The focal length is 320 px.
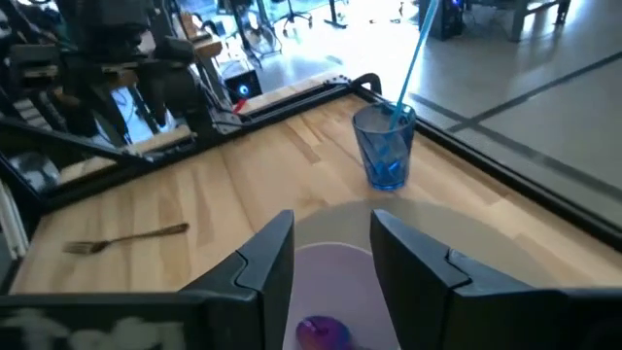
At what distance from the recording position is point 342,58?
339.9cm

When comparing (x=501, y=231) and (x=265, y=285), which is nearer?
(x=265, y=285)

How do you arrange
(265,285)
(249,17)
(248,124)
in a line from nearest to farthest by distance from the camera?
(265,285)
(248,124)
(249,17)

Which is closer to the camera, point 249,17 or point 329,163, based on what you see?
point 329,163

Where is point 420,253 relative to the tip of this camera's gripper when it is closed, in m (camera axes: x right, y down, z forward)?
(0.016, 0.001, -0.032)

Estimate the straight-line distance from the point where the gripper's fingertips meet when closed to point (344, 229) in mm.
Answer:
347

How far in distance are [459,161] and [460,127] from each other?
171.3 centimetres

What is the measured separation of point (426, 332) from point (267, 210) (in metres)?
0.45

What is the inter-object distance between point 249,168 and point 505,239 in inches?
17.15

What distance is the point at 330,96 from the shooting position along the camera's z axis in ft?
2.53

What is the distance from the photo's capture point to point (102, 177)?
0.68 m

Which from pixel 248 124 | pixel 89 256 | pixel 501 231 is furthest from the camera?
pixel 248 124

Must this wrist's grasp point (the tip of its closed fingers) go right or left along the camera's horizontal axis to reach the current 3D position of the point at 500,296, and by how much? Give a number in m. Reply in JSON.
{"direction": "right", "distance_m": 0.020}

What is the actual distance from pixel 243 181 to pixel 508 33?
336.4 centimetres

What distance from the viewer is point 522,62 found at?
2.54 m

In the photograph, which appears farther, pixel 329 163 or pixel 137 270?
pixel 329 163

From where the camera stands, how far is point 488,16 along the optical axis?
3215 millimetres

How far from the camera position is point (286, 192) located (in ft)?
1.77

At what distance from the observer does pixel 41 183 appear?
2.106 feet

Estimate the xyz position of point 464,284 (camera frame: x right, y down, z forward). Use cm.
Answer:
(3.0, 2.2, 6.2)

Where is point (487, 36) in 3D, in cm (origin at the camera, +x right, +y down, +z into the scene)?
(174.0, -133.6, 307.8)

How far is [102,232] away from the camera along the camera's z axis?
0.55 m

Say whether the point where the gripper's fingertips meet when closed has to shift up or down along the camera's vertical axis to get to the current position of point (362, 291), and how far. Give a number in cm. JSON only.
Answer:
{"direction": "down", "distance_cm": 10.6}

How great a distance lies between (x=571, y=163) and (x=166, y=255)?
1.92m

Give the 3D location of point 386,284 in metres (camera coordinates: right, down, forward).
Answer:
(0.024, 0.034, 0.097)

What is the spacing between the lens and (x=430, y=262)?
7.3 centimetres

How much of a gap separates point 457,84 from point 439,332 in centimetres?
277.7
